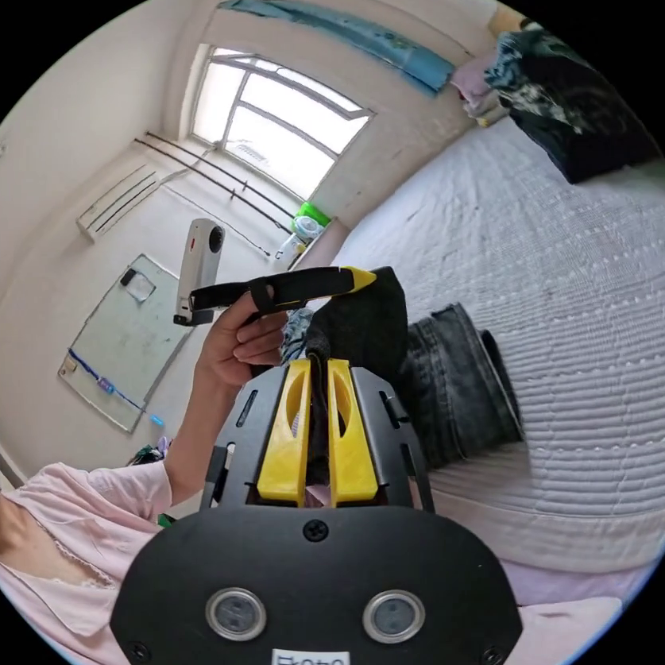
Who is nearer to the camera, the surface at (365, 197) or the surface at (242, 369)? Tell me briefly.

The surface at (242, 369) is closer.

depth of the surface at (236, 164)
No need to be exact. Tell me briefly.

Estimated at 2304 millimeters.

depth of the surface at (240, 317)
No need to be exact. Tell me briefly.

That's 178 millimeters.

